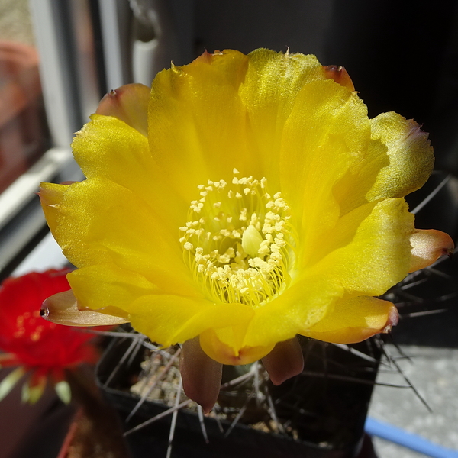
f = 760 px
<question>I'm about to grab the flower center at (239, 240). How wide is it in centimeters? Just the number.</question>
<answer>2.5</answer>
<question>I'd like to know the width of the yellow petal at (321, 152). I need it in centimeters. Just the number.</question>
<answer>1.5</answer>
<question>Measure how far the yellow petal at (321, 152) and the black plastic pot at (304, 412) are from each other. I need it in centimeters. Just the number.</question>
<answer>6.5</answer>
